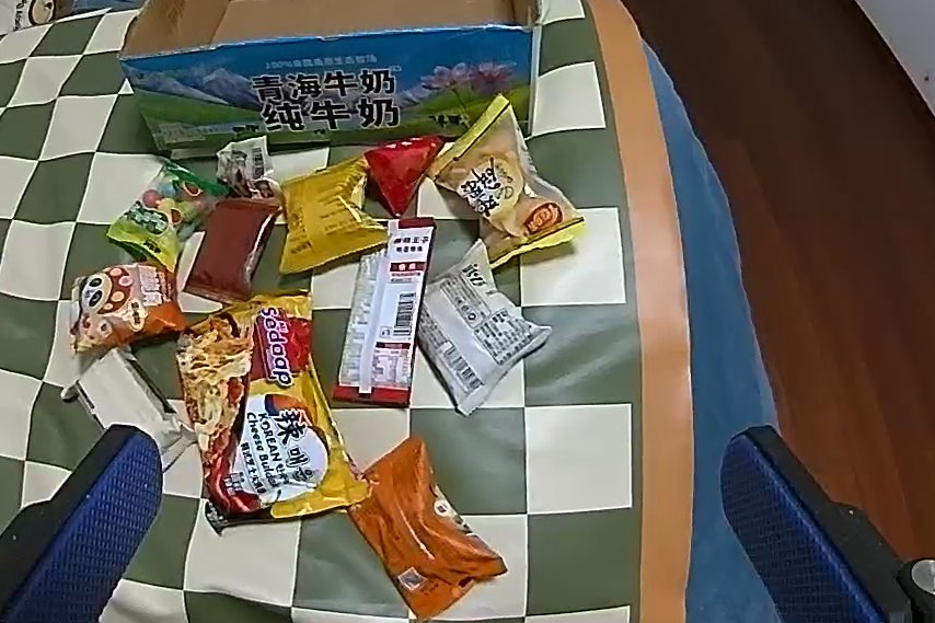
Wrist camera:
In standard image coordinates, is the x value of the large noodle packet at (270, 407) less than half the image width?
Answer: yes
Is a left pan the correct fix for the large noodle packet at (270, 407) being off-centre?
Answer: yes
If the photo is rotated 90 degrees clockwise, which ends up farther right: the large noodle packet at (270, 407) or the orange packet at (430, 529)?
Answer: the large noodle packet
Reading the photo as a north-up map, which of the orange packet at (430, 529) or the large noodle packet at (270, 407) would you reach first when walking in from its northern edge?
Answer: the large noodle packet
